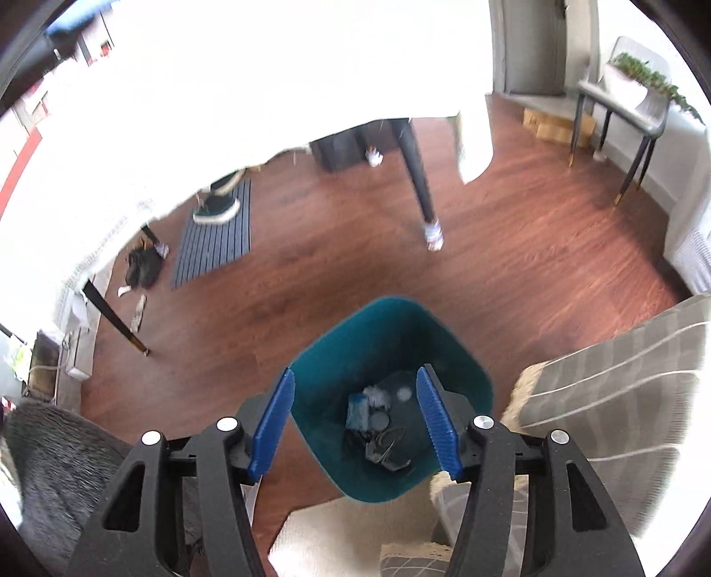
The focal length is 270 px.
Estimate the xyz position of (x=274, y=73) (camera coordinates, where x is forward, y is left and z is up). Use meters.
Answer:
(0.258, 0.107, 0.301)

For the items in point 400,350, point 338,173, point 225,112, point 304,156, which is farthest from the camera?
point 304,156

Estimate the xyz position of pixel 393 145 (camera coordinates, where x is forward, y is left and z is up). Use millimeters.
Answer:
(1067, -171, 685)

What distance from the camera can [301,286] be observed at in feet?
2.578

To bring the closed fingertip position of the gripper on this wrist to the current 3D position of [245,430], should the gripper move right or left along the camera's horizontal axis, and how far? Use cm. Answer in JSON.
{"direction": "left", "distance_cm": 3.6}

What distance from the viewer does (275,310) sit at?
763 millimetres

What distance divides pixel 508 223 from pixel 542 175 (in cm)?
40.6

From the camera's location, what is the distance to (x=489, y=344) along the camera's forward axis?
586 mm

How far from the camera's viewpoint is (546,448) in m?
0.059

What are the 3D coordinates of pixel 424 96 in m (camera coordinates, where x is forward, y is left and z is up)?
(0.323, -0.106, 0.309)

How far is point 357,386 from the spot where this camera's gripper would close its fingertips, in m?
0.435

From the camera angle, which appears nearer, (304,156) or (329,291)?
(329,291)

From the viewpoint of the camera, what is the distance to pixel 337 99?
1.053 ft

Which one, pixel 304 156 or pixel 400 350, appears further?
pixel 304 156

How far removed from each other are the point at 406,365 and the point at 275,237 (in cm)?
65.0

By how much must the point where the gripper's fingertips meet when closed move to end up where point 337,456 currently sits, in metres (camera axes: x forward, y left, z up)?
(0.230, 0.028, -0.197)

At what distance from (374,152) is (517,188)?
586 millimetres

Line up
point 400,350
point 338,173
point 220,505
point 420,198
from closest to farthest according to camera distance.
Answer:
1. point 220,505
2. point 400,350
3. point 420,198
4. point 338,173

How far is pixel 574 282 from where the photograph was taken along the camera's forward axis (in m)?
0.604

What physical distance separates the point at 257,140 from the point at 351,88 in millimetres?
156

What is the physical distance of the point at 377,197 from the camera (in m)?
0.933

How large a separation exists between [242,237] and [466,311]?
0.834 meters

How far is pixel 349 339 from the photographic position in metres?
0.402

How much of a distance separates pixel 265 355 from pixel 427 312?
1.632ft

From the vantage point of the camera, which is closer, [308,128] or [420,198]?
[308,128]

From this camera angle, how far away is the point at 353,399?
537mm

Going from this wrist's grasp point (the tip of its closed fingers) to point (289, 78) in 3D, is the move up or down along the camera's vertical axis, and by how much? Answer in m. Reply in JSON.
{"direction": "up", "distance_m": 0.335}
